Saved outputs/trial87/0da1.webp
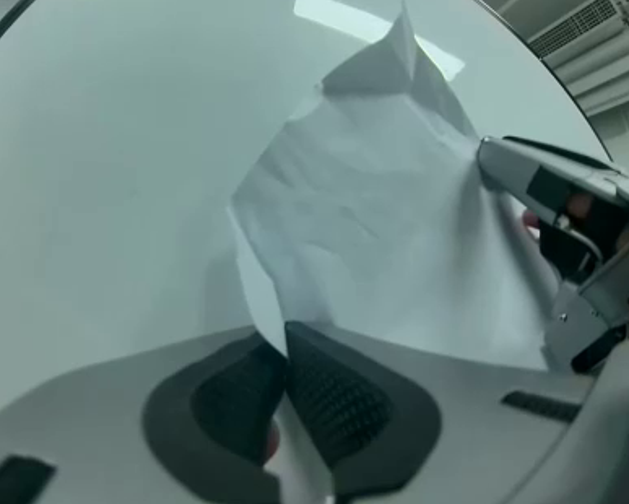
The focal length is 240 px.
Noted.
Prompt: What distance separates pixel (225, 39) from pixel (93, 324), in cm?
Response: About 17 centimeters

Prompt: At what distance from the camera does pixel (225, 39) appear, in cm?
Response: About 10 centimeters

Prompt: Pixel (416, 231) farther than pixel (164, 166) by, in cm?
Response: About 5 centimeters

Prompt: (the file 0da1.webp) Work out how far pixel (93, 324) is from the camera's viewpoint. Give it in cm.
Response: About 8 centimeters

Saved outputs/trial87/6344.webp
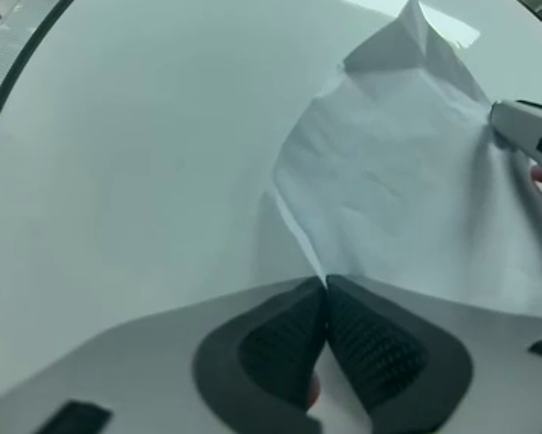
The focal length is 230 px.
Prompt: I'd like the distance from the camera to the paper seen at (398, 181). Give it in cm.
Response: About 12 centimeters

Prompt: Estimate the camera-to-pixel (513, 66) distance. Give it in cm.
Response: About 12 centimeters

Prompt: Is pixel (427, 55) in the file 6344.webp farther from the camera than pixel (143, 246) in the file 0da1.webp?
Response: Yes

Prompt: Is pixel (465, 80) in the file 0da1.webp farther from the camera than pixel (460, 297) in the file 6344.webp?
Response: Yes

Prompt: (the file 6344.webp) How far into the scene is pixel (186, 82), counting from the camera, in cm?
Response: About 12 centimeters

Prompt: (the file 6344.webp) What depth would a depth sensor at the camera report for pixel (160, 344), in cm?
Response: About 13 centimeters

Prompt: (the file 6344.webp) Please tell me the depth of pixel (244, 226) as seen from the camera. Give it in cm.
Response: About 12 centimeters

